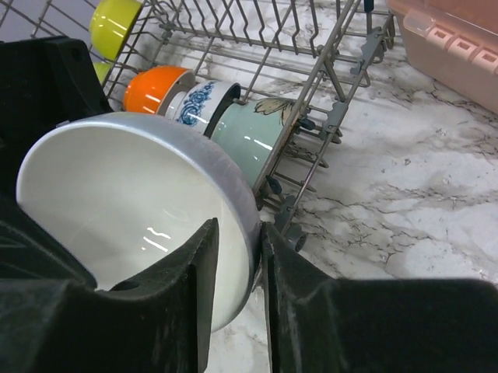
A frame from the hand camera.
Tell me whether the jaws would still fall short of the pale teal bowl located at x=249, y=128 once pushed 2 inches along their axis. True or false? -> true
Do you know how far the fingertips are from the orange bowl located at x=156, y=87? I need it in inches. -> around 10.4 inches
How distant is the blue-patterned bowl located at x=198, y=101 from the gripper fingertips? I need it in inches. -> around 7.7 inches
